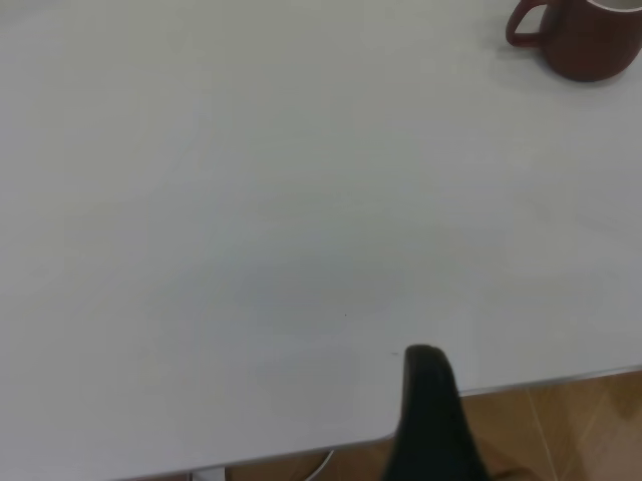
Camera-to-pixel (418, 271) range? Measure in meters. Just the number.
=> 0.509
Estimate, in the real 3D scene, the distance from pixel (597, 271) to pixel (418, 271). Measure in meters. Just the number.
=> 0.144
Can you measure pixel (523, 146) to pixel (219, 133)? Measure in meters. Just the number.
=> 0.277
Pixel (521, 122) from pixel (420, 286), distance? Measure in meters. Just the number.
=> 0.188
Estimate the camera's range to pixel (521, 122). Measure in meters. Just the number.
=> 0.565
